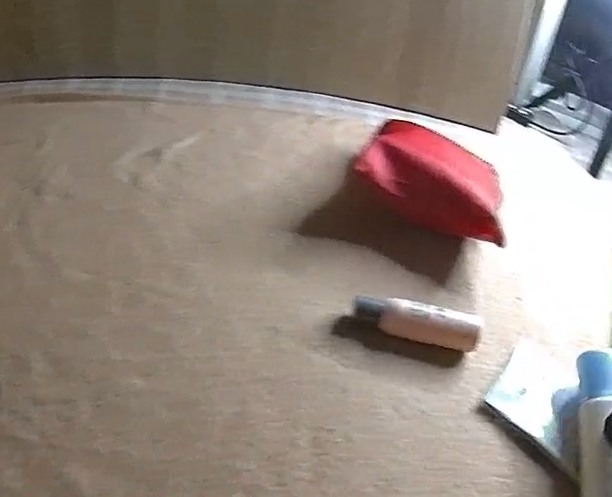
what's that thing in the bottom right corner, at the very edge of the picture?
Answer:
it looks like a white bottle with a blue cap, partly cut off by the edge.
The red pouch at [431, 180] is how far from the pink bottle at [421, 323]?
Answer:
~10 cm
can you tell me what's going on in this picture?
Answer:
a red pouch and a small pink bottle lie on a light brown surface in front of a wooden panel, with a flat glossy item and a blue-capped white object at the lower right.
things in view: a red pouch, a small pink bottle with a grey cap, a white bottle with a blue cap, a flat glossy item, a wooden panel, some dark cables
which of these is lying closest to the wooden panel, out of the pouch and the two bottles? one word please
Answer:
pouch
